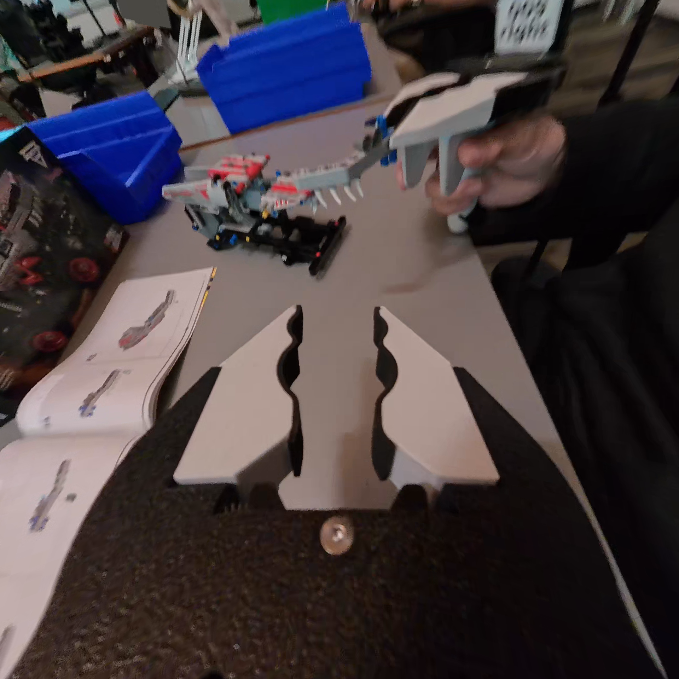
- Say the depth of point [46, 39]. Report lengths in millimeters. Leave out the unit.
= 2089
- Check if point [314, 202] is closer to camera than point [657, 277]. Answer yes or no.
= No
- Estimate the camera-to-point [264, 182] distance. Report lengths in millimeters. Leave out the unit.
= 288
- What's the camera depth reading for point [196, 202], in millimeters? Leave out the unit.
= 294
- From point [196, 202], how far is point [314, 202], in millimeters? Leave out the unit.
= 129
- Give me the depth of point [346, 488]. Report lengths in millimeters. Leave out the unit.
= 182
